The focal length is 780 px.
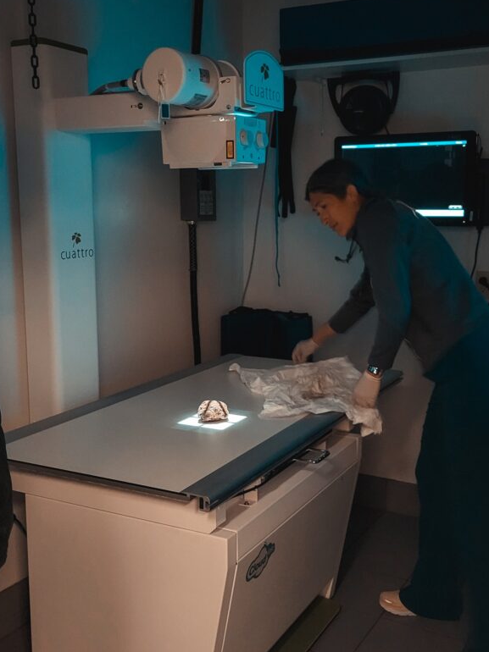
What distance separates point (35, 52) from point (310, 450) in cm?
133

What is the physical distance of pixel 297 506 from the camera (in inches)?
80.8

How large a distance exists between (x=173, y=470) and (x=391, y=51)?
178 cm

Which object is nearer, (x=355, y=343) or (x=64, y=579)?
(x=64, y=579)

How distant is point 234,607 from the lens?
183cm

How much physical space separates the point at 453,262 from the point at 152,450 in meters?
0.98

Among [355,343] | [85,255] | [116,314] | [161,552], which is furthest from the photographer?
[355,343]

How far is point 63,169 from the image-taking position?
7.35ft

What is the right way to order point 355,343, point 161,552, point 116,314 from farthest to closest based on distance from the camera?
point 355,343 → point 116,314 → point 161,552

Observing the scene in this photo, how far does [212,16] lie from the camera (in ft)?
10.5

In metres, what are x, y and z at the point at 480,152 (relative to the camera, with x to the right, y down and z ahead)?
(0.89, -0.66, 2.95)

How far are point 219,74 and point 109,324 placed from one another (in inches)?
42.3

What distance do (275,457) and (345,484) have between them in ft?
1.99

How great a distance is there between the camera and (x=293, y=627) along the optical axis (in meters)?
2.42

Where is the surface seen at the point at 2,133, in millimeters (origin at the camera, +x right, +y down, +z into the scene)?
(-693, -551, 2242)

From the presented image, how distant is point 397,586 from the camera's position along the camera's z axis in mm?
2726

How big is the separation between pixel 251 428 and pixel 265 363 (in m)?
0.70

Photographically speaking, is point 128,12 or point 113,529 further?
point 128,12

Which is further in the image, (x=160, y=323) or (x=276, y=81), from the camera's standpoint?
(x=160, y=323)

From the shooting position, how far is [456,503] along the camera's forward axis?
2138 mm

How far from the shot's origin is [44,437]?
79.9 inches

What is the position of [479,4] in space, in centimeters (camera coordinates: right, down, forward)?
(79, -108, 262)

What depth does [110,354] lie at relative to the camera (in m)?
2.78
